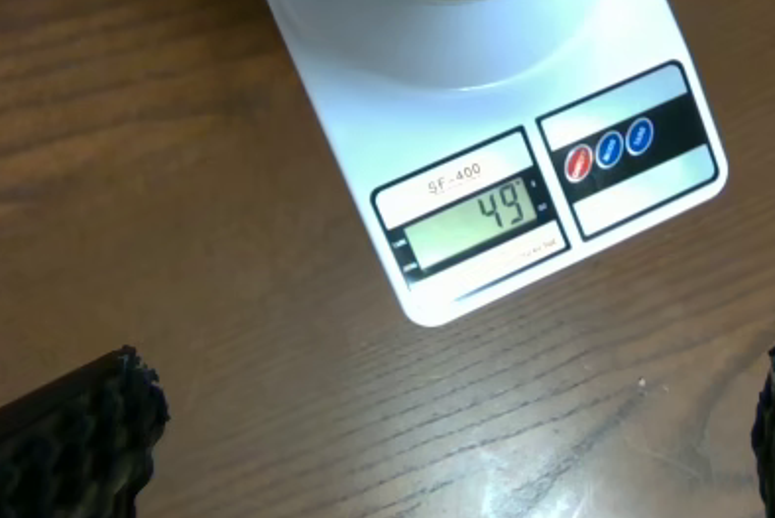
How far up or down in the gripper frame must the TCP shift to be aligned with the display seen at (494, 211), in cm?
5.6 cm down
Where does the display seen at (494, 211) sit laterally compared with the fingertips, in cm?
1.4 cm right
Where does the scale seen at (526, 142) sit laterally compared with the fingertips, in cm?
2.6 cm right
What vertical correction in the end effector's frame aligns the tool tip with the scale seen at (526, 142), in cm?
3.1 cm down
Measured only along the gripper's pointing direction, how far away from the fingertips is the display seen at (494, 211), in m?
About 0.156 m
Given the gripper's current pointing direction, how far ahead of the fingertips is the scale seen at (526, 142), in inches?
About 6.6 in
